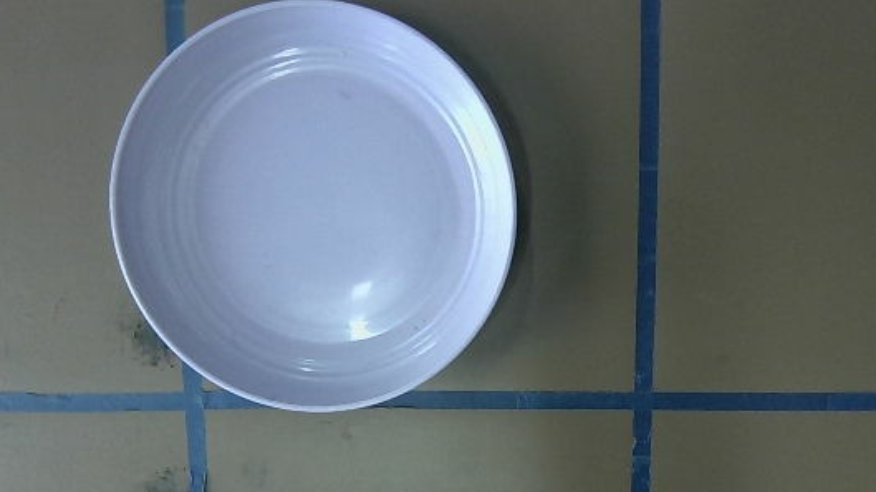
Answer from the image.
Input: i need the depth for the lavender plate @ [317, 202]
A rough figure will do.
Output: It's 16 in away.
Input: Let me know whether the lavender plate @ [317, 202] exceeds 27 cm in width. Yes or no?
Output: no
